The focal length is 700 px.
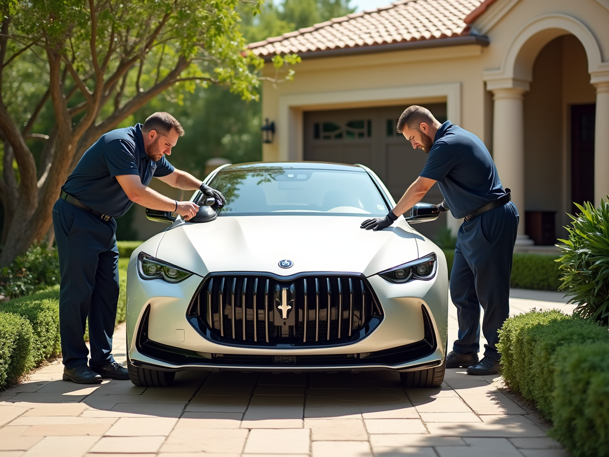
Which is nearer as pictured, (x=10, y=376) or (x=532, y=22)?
(x=10, y=376)

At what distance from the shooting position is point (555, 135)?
1371cm

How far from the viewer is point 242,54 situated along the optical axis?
40.9ft

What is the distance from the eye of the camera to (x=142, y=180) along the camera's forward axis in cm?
512

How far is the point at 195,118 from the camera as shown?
35188mm

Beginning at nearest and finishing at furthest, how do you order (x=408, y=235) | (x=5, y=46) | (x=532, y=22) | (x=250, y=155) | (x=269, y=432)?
(x=269, y=432), (x=408, y=235), (x=5, y=46), (x=532, y=22), (x=250, y=155)

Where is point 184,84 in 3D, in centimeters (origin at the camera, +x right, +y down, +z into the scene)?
(-209, -249, 1208)

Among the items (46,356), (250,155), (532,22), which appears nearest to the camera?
(46,356)

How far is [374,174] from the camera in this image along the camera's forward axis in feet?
18.9

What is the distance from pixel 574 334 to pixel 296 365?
61.2 inches

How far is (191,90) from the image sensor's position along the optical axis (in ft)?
37.8

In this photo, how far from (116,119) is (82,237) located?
522 cm

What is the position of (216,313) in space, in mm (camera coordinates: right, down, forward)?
(-515, 498, 4062)

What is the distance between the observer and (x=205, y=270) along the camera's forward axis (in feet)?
13.3

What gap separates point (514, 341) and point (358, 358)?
3.43ft

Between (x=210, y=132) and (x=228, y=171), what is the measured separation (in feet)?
97.8

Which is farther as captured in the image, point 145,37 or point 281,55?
point 281,55

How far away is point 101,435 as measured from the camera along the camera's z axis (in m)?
3.62

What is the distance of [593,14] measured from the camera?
11.2 metres

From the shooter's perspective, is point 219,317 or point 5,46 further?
point 5,46

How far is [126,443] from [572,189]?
12.2m

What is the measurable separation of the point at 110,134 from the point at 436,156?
2285mm

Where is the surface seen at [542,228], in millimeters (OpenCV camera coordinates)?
(4291, 5, 12578)
